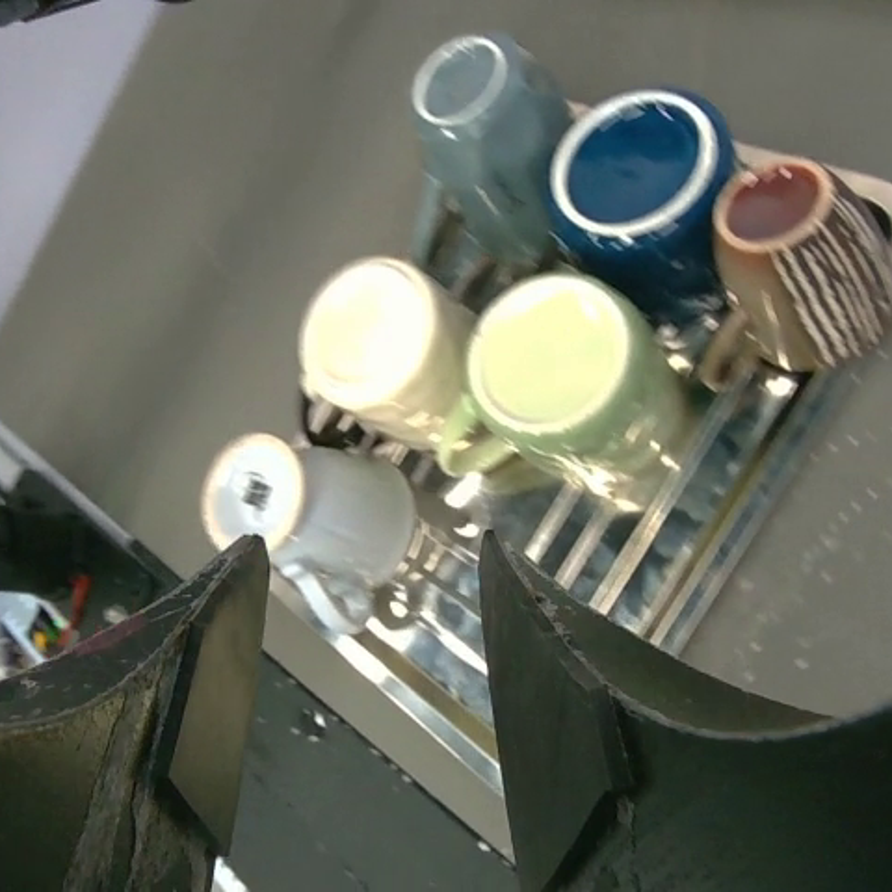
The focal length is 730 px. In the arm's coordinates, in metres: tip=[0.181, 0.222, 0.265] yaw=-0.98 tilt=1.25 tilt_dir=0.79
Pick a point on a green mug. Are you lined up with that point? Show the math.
Green mug: at (575, 394)
Going straight down, the gripper lands at: (631, 634)
Error right in the picture ≈ 0.004 m
Error up in the picture ≈ 0.091 m
Picture right, in the arm's axes = (cos(yaw), sin(yaw)) = (cos(-0.98), sin(-0.98)) = (0.557, -0.830)
Picture up, in the arm's axes = (-sin(yaw), cos(yaw)) = (0.830, 0.557)
Move = error right × picture right + error up × picture up = 0.004 × (0.557, -0.830) + 0.091 × (0.830, 0.557) = (0.078, 0.047) m
Target = tip + move = (0.181, 0.222) + (0.078, 0.047) = (0.259, 0.269) m
Length of the move = √(0.078² + 0.047²) = 0.091 m
Lined up (within 0.02 m)? 0.091 ≥ 0.02, so no
